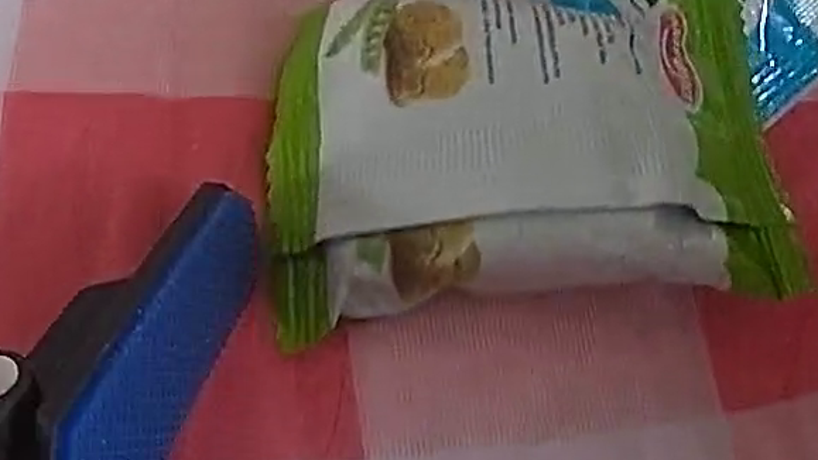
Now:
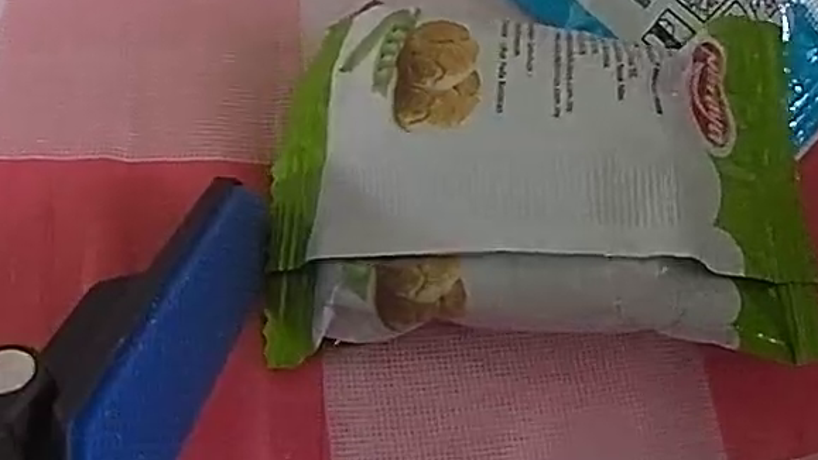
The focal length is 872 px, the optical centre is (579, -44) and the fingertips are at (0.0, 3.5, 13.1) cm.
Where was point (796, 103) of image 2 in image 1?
[767, 76]
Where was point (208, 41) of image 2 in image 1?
out of view
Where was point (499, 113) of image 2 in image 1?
[490, 83]
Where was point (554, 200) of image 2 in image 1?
[554, 159]
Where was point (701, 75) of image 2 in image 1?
[668, 40]
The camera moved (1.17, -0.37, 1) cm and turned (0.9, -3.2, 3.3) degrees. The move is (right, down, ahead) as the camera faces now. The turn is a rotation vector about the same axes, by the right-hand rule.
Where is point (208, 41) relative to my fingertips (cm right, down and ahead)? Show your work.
Same point in image 1: out of view, so can't triangulate
Estimated depth ≈ 13.6 cm
Right of the camera ≈ -6.2 cm
Down from the camera ≈ 1.4 cm
Offset = (right, down, depth) − fingertips = (-6.2, 1.4, 13.6) − (0.0, 3.5, 13.1) = (-6.2, -2.1, 0.5) cm
Would closing now pinch that exact spot? no
